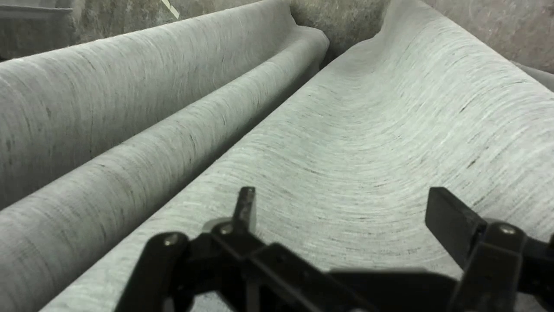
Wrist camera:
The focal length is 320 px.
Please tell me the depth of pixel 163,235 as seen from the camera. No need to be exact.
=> 11 centimeters
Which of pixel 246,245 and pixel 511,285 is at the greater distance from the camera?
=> Pixel 246,245
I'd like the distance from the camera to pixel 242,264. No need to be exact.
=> 10 centimeters
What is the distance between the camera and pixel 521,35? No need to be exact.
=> 131 centimeters
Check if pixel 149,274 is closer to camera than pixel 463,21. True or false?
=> True
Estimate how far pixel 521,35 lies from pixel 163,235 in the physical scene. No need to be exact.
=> 168 centimeters
